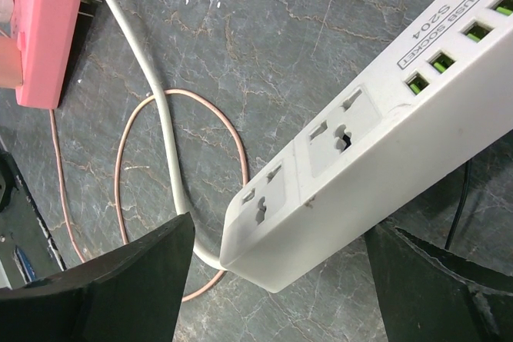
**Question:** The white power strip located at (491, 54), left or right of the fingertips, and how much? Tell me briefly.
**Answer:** About 6 centimetres to the right.

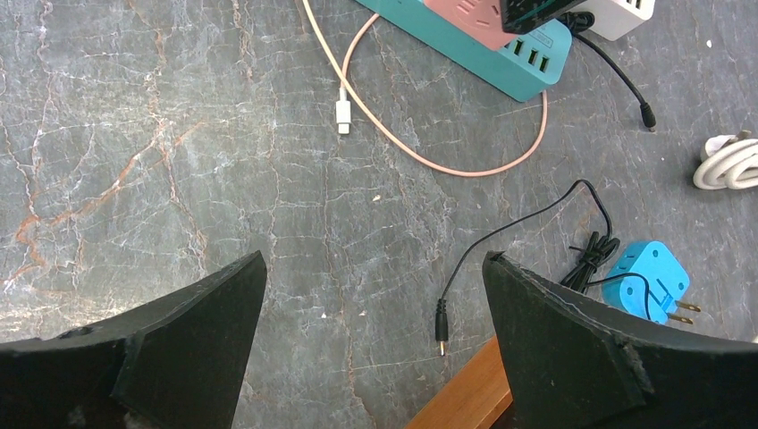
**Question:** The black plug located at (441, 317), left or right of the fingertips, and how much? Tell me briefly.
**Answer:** About 4 centimetres to the right.

